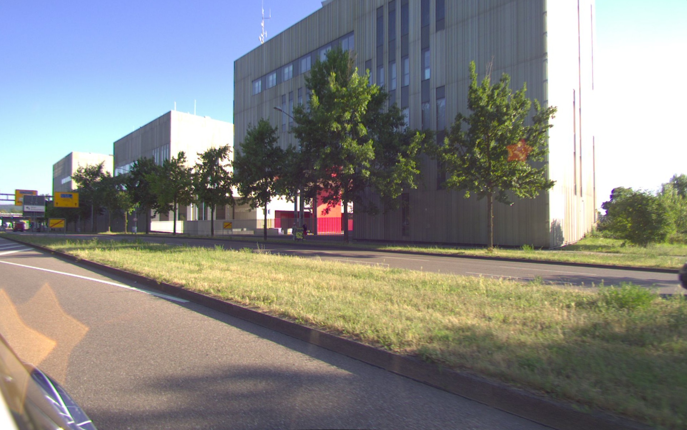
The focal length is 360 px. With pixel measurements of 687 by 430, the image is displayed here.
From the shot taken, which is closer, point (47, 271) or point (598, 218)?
point (47, 271)

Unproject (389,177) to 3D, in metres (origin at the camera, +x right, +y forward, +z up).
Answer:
(3.15, 21.72, 2.12)

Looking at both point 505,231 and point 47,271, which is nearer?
point 47,271

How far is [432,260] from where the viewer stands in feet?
53.0

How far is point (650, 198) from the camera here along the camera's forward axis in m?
22.4

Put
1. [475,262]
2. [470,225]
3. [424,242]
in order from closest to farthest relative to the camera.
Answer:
[475,262]
[470,225]
[424,242]

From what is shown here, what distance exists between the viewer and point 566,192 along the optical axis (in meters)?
25.5

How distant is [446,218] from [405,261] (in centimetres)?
1273

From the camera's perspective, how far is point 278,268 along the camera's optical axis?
983 cm

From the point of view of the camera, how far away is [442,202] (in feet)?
89.4

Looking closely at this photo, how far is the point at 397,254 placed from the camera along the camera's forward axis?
2019 cm

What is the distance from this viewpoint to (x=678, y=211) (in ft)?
71.8

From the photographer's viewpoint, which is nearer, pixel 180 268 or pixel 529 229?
pixel 180 268

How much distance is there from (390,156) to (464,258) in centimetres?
1122

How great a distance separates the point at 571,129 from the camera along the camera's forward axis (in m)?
27.4

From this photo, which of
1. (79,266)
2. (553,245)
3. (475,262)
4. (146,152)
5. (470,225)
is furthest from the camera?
(146,152)

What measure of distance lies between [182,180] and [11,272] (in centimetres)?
3451

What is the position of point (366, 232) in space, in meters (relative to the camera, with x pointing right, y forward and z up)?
(2.59, 32.37, -1.59)

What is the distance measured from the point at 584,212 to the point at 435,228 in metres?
13.5

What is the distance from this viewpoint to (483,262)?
15737mm

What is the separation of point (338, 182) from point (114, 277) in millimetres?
14039

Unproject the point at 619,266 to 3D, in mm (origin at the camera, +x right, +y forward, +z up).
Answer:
(10472, 13287, -1903)

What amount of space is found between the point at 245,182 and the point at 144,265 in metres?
22.8
